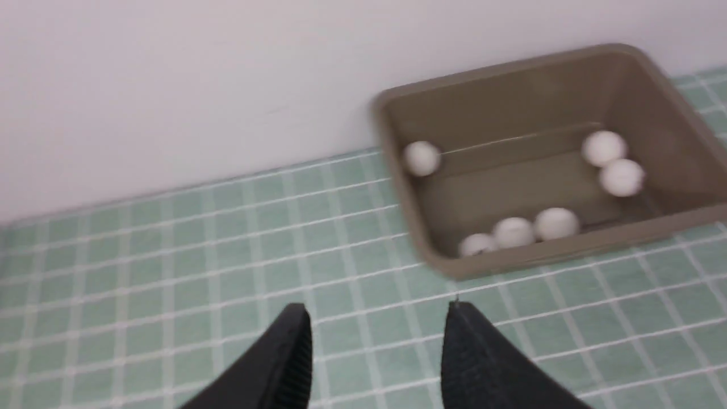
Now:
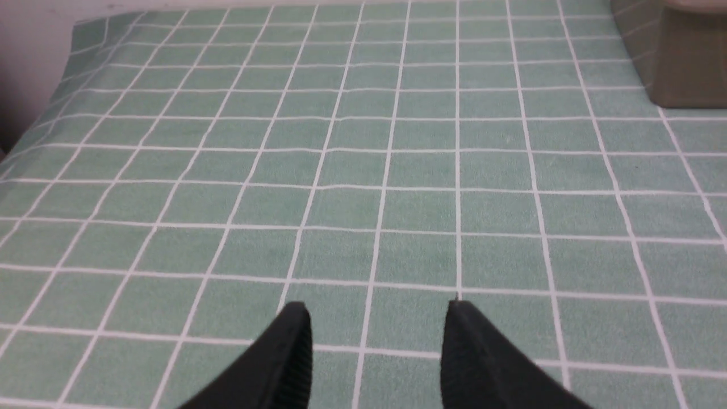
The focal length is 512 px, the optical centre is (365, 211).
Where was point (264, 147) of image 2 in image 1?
out of view
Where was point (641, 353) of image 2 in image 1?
out of view
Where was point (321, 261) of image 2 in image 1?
out of view
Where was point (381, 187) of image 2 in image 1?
out of view
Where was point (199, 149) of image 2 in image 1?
out of view
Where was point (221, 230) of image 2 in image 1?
out of view
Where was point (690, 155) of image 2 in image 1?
hidden
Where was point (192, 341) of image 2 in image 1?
out of view
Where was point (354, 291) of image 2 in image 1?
out of view
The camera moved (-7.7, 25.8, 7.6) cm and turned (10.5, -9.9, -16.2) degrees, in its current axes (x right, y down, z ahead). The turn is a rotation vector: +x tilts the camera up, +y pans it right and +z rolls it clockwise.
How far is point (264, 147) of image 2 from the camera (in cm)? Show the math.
Match in image 1: out of view, so can't triangulate
Depth by eye: about 38.2 cm
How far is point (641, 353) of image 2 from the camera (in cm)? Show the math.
Match in image 1: out of view, so can't triangulate
Depth by eye: about 24.7 cm
